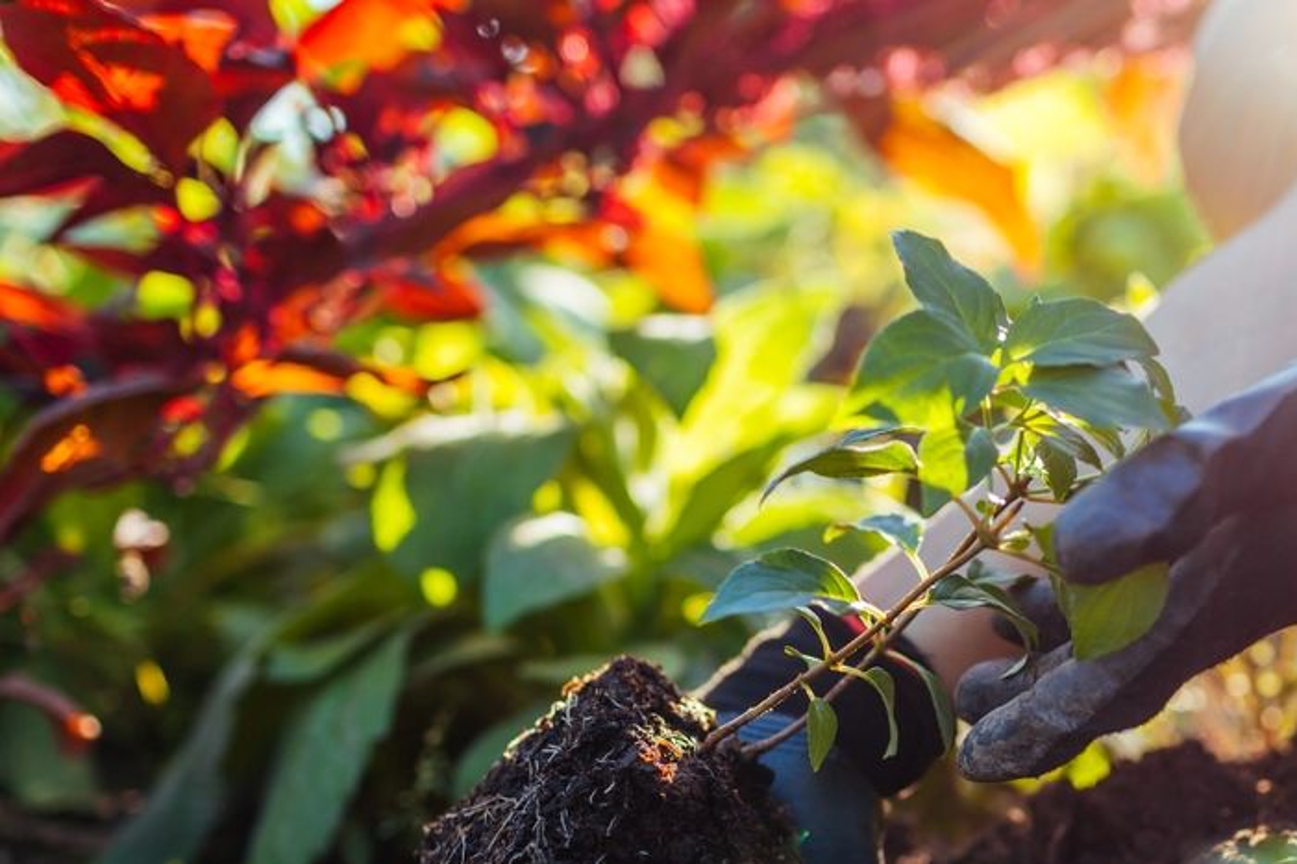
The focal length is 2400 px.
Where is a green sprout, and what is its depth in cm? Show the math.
Location: (975, 461)
Endpoints: (761, 750), (1094, 302)
Apparent span = √((1094 − 761)² + (750 − 302)²) = 558 px
True span ≈ 13.5 cm
Distance from the camera = focal length × true span / apparent span = 2400 × 13.5 / 558 = 58.1 cm
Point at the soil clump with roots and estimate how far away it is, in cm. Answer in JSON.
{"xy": [602, 861], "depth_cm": 60.9}
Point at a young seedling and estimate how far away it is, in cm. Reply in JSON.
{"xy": [679, 777], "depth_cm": 62.5}
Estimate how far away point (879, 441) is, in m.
0.61
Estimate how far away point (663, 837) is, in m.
0.62
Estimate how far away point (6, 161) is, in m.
0.76
